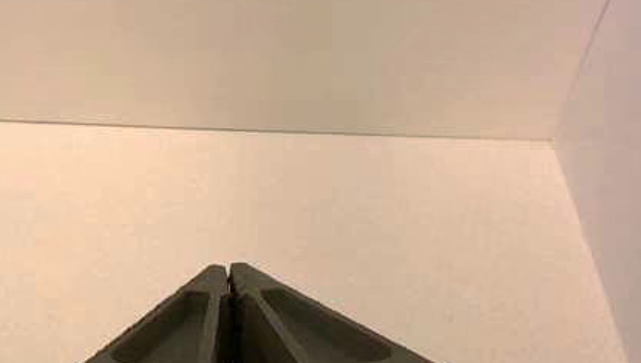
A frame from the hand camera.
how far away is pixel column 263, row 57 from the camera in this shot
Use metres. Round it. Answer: Depth: 0.61 metres.
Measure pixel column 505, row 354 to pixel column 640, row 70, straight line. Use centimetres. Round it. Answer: It's about 25 centimetres.
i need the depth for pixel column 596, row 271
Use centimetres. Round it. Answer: About 62 centimetres.
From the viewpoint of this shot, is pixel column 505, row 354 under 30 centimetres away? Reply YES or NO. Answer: NO
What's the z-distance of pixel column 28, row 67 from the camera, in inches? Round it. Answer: 24 inches, roughly.
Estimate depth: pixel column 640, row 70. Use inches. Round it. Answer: Around 23 inches.
